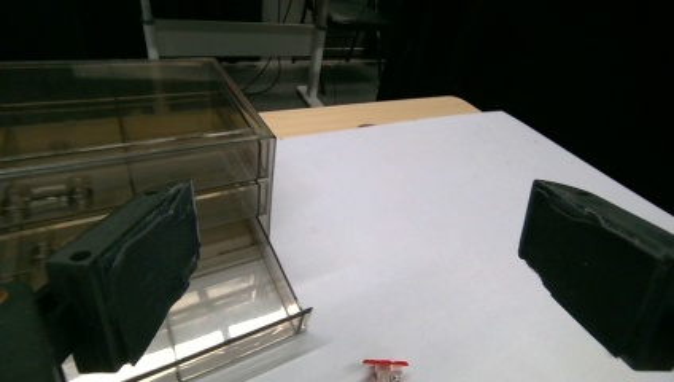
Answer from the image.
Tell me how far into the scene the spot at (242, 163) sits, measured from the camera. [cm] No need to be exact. 21 centimetres.
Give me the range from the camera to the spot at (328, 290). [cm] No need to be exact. 25 centimetres.
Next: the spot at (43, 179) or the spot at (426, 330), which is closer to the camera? The spot at (43, 179).
